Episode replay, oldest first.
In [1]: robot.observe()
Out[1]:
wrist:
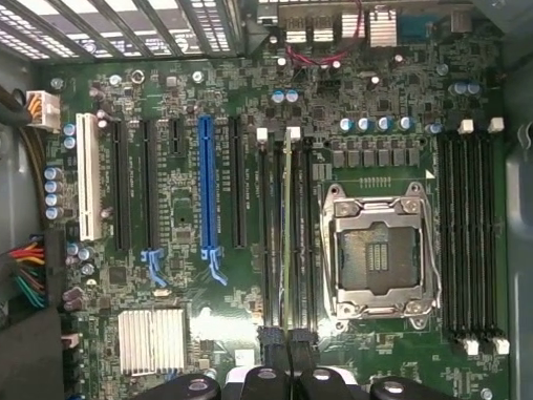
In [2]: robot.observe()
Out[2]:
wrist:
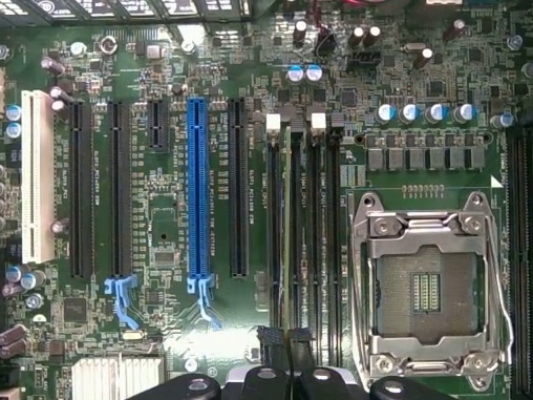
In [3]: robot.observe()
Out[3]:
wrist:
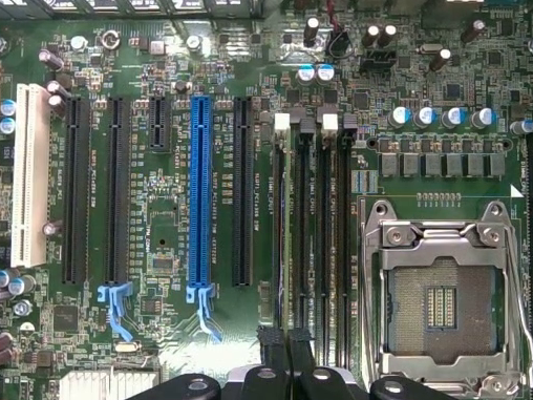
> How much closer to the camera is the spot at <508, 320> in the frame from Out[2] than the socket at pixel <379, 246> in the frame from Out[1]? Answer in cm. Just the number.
8.0
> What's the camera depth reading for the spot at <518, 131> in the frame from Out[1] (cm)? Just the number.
27.5
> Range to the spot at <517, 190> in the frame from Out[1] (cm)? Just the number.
28.7
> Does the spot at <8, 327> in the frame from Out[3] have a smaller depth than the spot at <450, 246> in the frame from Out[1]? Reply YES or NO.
YES
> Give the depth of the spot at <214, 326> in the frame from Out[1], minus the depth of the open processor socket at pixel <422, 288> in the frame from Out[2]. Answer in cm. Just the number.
8.1
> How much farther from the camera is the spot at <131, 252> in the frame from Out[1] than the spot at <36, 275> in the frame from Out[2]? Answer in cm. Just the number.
8.1
